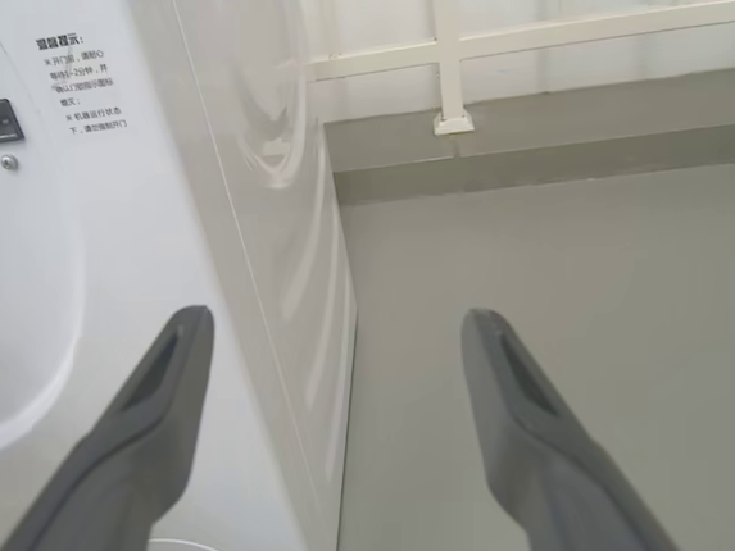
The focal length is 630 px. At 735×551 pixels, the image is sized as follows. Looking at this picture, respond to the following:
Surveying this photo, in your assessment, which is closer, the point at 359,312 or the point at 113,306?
the point at 113,306

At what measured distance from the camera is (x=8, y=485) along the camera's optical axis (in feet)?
1.465

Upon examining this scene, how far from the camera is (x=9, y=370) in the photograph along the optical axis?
1.336 ft

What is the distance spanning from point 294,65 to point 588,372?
47.8cm

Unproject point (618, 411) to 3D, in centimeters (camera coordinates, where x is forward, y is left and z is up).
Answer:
(69.9, -26.8, -14.7)

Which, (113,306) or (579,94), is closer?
(113,306)

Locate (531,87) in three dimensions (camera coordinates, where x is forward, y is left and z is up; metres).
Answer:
(1.336, -0.335, 0.390)

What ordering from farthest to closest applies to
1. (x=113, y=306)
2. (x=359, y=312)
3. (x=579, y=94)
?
(x=579, y=94) > (x=359, y=312) > (x=113, y=306)

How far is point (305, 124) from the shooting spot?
25.03 inches

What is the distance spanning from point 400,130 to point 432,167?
0.168 meters

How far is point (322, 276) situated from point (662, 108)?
843mm

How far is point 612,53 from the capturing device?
129.1 centimetres

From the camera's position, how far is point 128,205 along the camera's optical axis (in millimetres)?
314

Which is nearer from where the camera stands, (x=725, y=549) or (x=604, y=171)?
(x=725, y=549)

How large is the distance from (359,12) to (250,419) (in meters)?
0.992

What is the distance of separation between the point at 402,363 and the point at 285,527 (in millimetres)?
371

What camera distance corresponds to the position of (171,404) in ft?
0.271

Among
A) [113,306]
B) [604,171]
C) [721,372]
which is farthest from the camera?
[604,171]

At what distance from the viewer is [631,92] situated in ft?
4.156

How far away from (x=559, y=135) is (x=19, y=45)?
102.5cm

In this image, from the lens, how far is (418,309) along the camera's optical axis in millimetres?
898

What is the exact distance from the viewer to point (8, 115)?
307 mm

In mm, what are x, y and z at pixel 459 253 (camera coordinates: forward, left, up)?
(1005, -141, 35)
